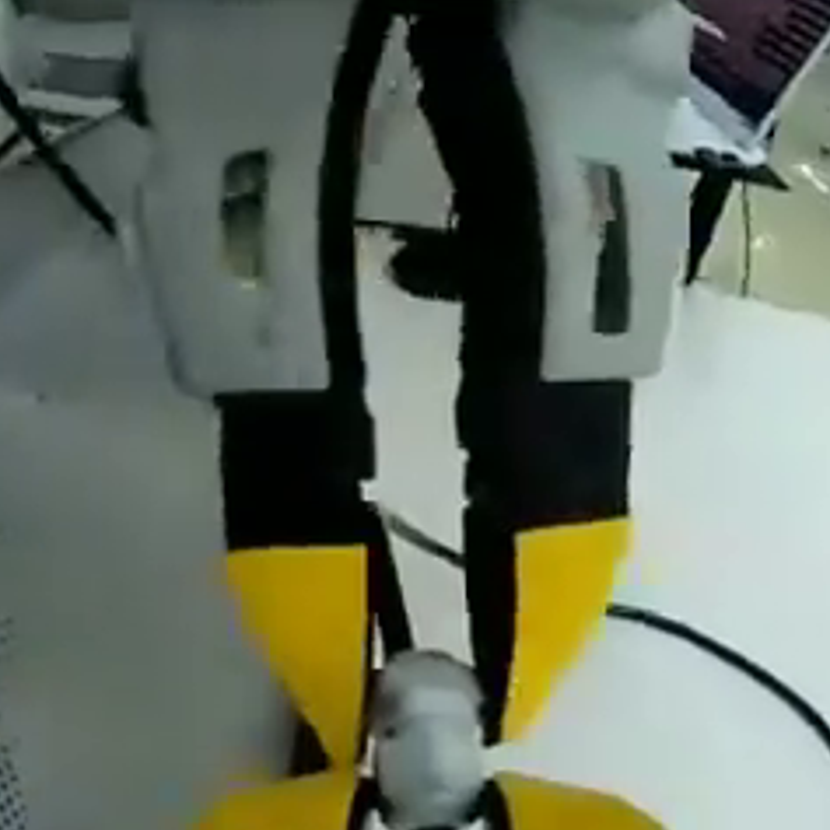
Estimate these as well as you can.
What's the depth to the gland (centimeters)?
Looking through the camera, the gland is about 11.0 centimeters away.
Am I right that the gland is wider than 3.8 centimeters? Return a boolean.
false
